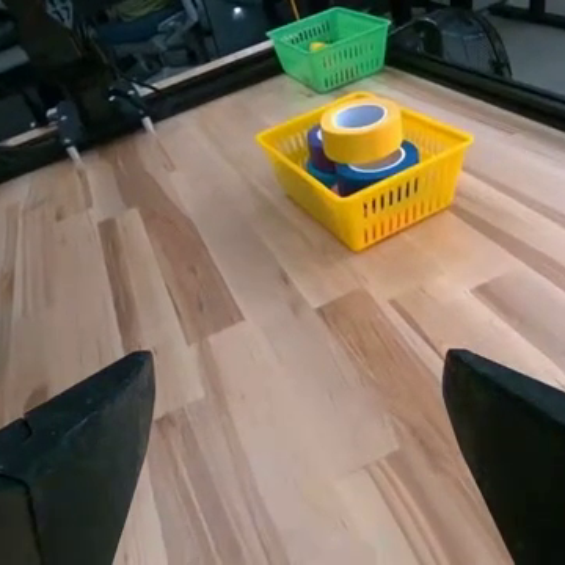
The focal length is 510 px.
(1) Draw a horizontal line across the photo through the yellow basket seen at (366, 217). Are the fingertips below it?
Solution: yes
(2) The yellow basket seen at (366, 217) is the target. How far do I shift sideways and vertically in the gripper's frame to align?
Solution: 6.5 cm to the right / 2.6 cm down
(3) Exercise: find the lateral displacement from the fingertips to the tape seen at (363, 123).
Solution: 7.0 cm to the right
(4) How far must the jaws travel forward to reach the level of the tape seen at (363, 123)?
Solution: ~31.4 cm
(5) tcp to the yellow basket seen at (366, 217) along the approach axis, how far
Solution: ~25.4 cm
